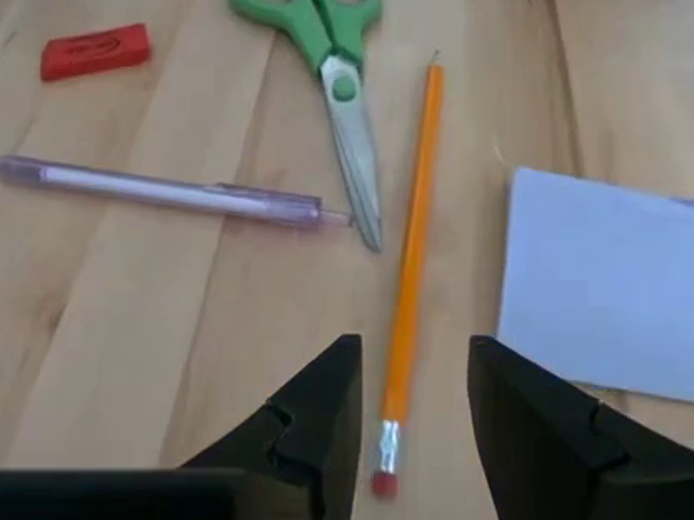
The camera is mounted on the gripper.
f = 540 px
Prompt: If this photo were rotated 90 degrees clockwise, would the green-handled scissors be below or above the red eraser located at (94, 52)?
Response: below

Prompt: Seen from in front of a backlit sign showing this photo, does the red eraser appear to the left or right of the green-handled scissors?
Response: left

